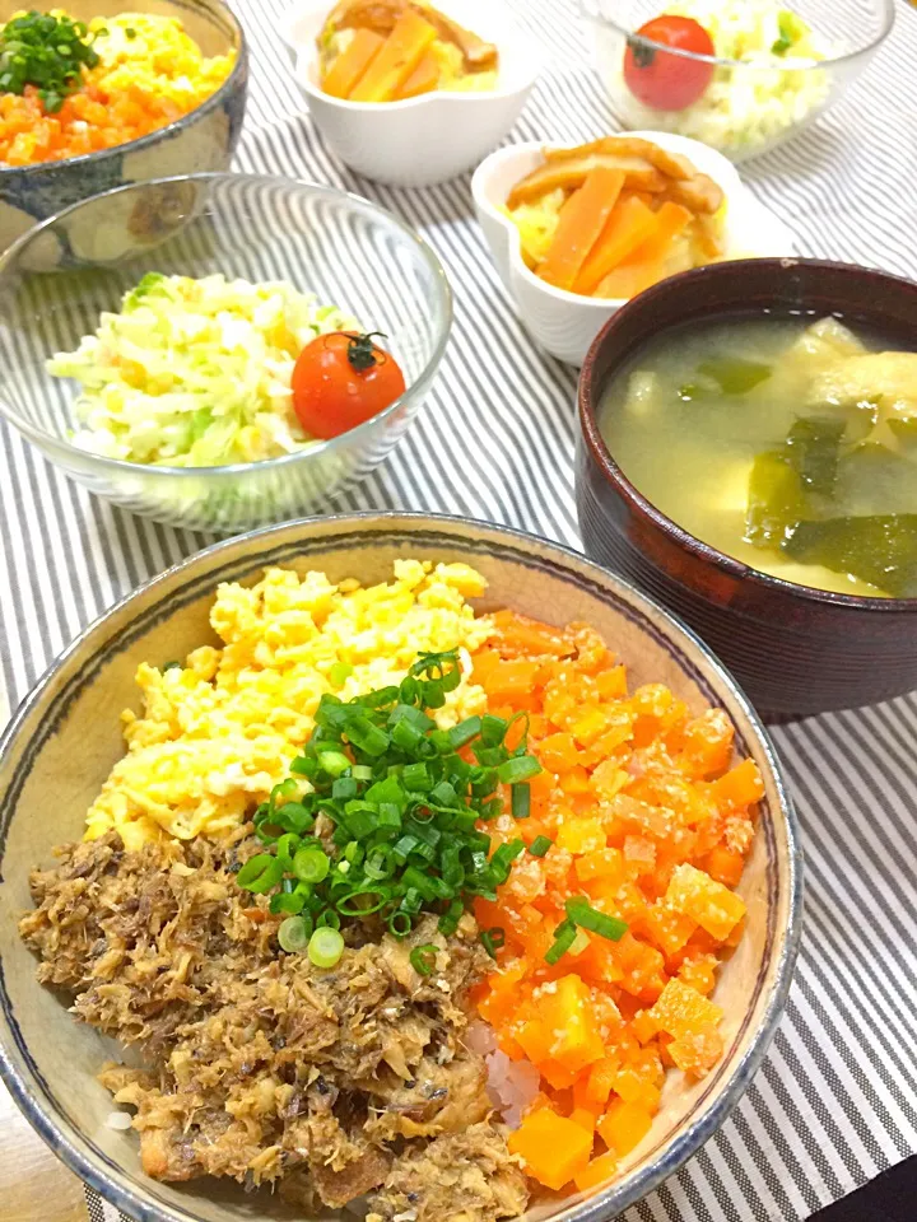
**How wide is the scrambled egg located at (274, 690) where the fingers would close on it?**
~1.8 inches

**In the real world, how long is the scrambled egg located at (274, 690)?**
~3.8 inches

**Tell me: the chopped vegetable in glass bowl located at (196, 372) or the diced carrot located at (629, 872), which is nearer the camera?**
the diced carrot

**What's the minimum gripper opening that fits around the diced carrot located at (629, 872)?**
~2.0 inches

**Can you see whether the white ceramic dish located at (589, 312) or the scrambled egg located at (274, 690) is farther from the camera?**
the white ceramic dish

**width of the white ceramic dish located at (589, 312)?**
~3.1 inches

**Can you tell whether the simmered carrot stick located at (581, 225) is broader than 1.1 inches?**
nope

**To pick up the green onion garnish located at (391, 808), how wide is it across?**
~2.3 inches

